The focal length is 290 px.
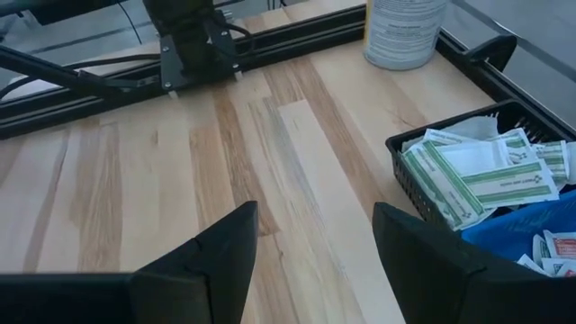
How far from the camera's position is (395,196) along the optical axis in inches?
12.37

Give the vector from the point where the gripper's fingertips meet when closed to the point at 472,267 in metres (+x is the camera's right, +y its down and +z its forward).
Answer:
(0.028, 0.003, -0.049)

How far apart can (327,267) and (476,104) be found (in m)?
0.29

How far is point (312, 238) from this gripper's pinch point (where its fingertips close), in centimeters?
19.7

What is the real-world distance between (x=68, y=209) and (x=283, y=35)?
1.346 ft

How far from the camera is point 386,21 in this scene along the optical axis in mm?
390

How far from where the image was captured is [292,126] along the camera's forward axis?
39.4 cm

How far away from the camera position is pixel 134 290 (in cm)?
3.6

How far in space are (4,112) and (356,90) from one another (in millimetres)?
555

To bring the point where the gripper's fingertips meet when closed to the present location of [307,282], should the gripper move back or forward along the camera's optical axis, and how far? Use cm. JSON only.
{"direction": "forward", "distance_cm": 16.3}

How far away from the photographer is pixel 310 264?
28.1 centimetres

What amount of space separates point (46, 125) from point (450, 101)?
1.962 ft

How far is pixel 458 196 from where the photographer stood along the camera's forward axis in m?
0.26

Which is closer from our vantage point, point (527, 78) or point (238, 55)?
point (238, 55)

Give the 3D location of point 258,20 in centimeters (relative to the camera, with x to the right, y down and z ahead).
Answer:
(-5.9, -28.4, 57.5)

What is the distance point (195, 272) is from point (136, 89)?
0.47m

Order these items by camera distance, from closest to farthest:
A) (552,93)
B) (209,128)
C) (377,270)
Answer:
(377,270), (209,128), (552,93)

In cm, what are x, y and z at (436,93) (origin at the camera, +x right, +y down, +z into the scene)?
(20.4, -9.7, 40.1)

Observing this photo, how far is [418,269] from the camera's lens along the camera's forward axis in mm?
76

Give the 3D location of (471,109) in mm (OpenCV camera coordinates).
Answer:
(237, -70, 375)

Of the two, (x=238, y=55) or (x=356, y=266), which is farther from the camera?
(x=238, y=55)

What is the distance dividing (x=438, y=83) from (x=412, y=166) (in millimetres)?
198

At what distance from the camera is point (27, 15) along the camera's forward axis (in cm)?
63.4

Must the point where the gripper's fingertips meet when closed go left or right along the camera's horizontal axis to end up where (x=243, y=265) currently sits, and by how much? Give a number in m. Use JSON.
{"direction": "left", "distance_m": 0.024}

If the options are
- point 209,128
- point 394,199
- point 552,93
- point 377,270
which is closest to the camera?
point 377,270

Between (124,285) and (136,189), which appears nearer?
(124,285)

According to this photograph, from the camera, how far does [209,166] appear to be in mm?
369
